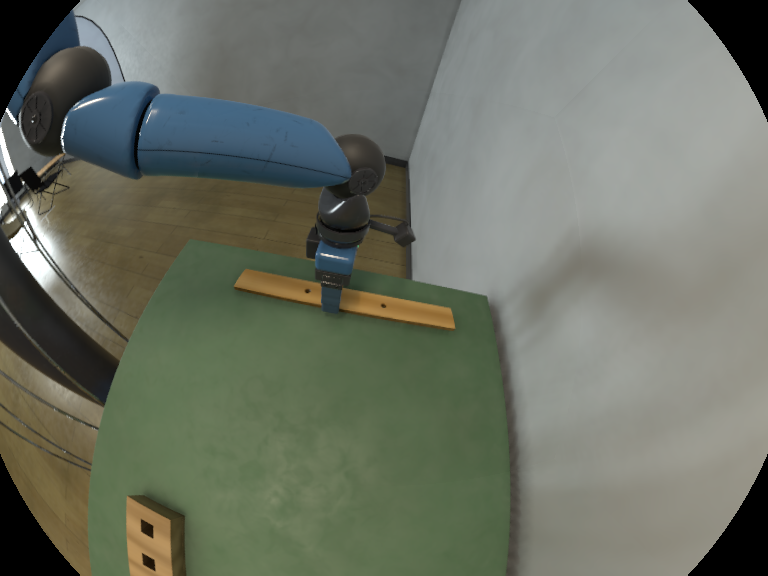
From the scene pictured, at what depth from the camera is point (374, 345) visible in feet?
1.360

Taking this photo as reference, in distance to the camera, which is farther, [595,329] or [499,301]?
[499,301]

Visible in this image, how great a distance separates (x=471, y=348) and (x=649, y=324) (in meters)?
0.321

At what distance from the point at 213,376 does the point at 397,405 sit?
291 millimetres

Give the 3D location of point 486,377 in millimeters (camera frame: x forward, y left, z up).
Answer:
(418, -189, -165)

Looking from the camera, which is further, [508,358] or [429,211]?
[429,211]

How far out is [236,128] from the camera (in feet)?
0.475

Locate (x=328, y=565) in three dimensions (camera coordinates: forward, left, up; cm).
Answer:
(18.1, 7.4, -36.9)

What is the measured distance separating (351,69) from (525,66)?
2045 millimetres

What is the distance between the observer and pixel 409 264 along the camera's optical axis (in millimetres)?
1494

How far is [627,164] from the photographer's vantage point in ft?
0.669

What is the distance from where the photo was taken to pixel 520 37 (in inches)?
16.71

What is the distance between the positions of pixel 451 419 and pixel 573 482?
22.5 cm

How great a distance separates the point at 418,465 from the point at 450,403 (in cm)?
11.6

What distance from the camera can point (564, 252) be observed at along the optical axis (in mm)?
344

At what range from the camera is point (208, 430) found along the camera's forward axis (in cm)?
26.0

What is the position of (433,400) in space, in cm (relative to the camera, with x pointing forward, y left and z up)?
(37.4, -8.0, -18.1)

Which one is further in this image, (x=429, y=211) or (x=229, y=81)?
(x=229, y=81)

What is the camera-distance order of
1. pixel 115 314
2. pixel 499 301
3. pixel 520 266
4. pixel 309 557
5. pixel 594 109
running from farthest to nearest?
pixel 115 314 > pixel 499 301 > pixel 520 266 > pixel 594 109 > pixel 309 557

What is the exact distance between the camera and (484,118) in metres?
0.708

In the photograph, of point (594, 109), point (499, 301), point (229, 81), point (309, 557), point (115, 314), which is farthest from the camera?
point (229, 81)

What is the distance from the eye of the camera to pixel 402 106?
201.3 cm

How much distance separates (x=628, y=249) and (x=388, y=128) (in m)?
2.552
